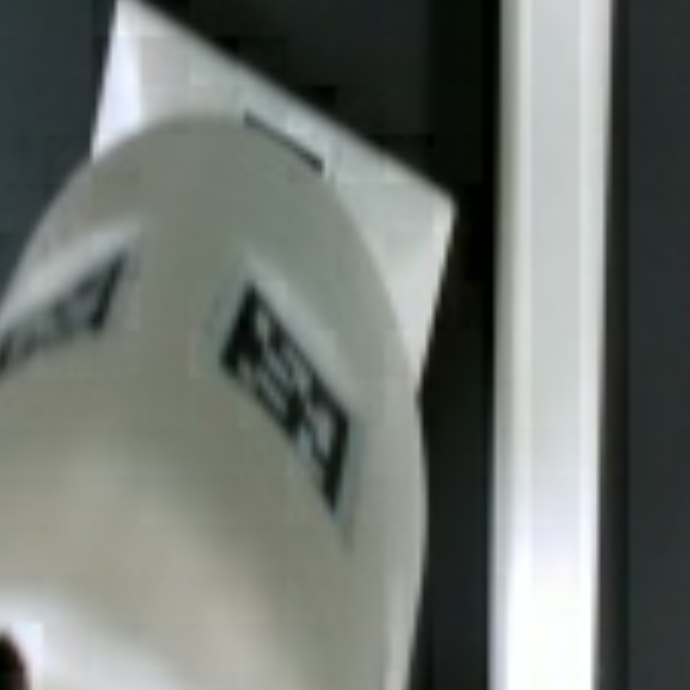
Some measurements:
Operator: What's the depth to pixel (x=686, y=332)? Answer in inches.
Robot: 9.6 in.
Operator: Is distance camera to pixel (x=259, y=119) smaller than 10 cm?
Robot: No.
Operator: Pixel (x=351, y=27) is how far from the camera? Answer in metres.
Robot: 0.235 m.
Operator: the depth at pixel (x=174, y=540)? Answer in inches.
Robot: 4.3 in.
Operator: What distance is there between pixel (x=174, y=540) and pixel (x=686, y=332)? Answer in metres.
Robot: 0.173 m.
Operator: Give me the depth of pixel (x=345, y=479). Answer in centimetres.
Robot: 13.7 cm.
